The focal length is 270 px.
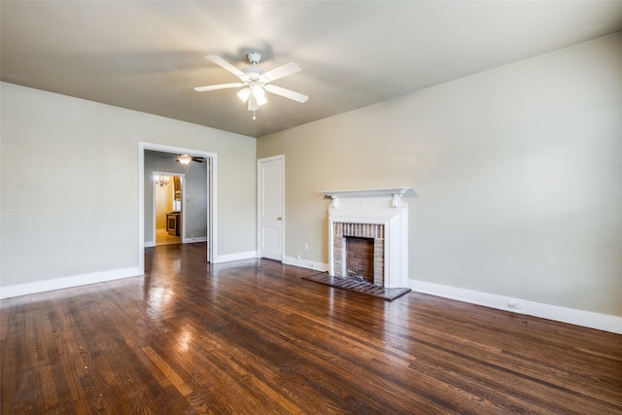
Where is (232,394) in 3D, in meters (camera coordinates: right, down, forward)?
(-0.51, 1.21, 1.79)

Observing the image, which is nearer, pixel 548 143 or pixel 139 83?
pixel 548 143

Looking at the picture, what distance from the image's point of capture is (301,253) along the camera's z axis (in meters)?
5.52

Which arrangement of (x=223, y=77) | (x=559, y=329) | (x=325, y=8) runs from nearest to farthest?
(x=325, y=8) < (x=559, y=329) < (x=223, y=77)

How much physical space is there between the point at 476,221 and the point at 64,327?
471cm

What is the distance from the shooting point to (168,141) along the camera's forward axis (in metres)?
5.11

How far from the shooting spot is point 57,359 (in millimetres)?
2197

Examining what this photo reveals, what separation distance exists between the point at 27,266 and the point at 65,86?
2520 millimetres

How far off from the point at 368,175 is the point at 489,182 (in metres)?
1.69

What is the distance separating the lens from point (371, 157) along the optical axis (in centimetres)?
445

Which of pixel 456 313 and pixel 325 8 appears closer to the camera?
pixel 325 8

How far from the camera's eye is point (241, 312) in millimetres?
3146

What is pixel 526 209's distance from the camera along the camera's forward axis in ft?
10.1

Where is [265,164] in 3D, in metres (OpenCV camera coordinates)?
(-1.05, -0.99, 6.36)

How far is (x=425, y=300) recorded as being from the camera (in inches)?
139

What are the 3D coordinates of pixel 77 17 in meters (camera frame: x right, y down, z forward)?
(-2.00, -1.63, 2.35)

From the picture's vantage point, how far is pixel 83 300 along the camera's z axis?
353 cm

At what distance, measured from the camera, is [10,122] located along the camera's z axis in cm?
366

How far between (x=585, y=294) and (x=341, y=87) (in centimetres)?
358

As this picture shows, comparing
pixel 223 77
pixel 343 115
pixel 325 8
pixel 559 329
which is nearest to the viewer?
pixel 325 8

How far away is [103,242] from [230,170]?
268 cm

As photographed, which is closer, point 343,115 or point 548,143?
point 548,143

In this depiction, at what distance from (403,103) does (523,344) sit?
323 cm
